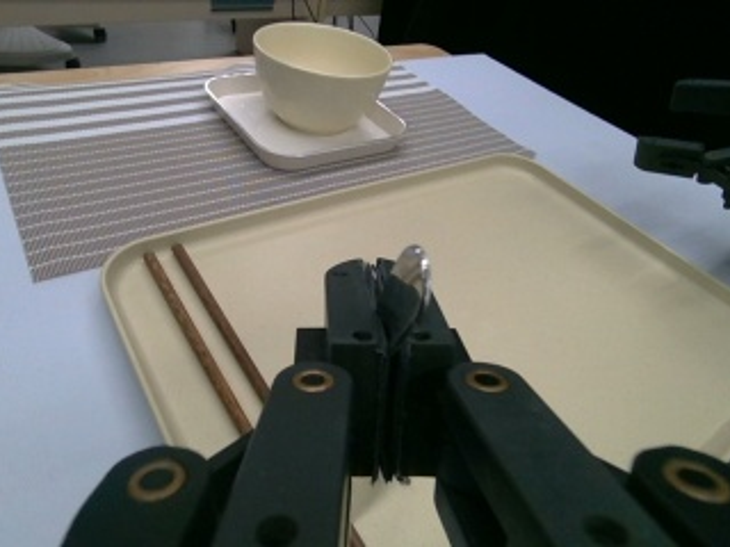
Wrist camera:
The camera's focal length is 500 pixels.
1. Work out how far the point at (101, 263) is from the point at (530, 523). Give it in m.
0.289 m
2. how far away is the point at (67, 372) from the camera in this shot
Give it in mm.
226 mm
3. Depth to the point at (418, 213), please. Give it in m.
0.383 m
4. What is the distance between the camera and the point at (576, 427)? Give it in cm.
26.8 cm
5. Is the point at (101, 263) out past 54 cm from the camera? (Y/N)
N
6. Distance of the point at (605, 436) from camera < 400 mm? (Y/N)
Y
